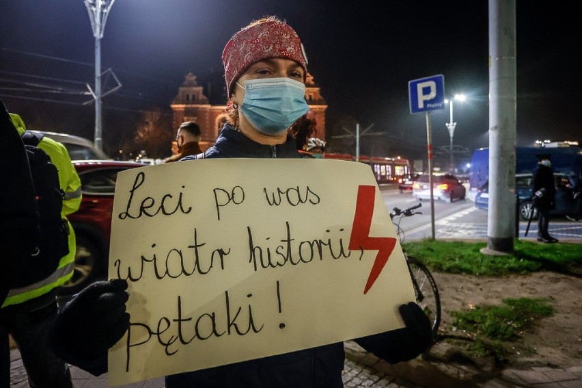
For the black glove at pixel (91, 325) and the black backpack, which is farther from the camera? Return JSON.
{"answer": "black backpack"}

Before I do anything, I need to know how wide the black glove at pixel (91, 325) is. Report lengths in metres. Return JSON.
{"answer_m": 0.120}

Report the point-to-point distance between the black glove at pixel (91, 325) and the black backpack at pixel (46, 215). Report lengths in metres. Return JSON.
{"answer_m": 0.589}

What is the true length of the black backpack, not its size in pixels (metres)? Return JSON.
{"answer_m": 0.421}

